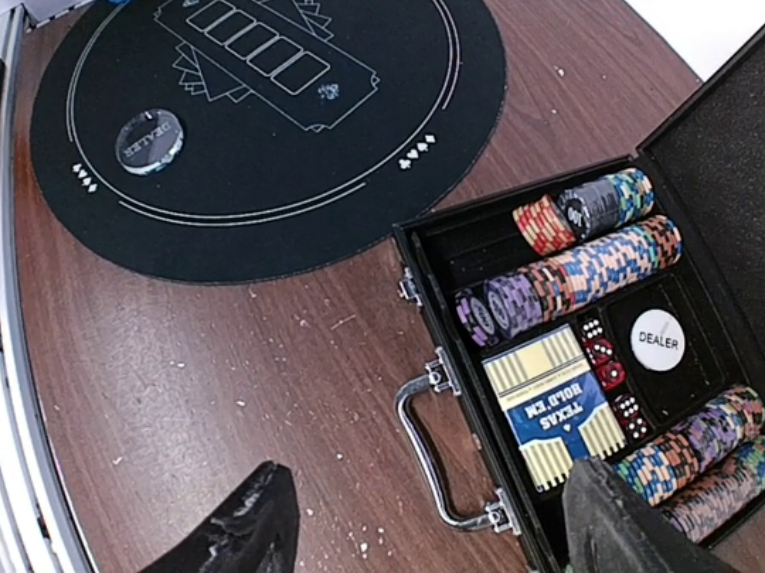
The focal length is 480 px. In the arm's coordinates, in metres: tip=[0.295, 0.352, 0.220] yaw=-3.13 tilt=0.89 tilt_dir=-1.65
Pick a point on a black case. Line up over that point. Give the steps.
Black case: pixel (760, 170)
Going straight down, the gripper lands at: (395, 468)
Offset right in the image ≈ 0.247 m
Offset up in the image ≈ 0.169 m
Image right, in the arm's axes = (cos(yaw), sin(yaw)) = (cos(-3.13), sin(-3.13)) = (-1.000, -0.012)
Image up, in the arm's axes = (-sin(yaw), cos(yaw)) = (0.012, -1.000)
Move = offset right × image right + offset up × image up = 0.247 × (-1.000, -0.012) + 0.169 × (0.012, -1.000) = (-0.245, -0.172) m
Goal = tip + move = (0.295, 0.352) + (-0.245, -0.172) = (0.050, 0.180) m
Length of the move = √((-0.245)² + (-0.172)²) = 0.299 m
Lined up already (within 0.02 m)? 0.299 ≥ 0.02, so no
